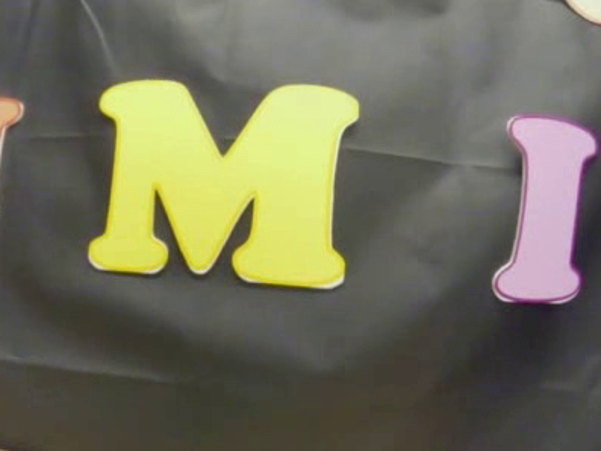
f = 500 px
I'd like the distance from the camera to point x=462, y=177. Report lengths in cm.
67.7 cm
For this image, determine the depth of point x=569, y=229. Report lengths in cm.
67.5 cm
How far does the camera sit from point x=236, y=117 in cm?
66.7 cm
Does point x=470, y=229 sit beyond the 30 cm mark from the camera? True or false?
true
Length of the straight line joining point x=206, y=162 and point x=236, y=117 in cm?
8.6 cm
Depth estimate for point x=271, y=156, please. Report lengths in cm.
66.3 cm
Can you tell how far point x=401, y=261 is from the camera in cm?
65.6 cm
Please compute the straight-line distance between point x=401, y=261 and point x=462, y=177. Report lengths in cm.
16.7 cm
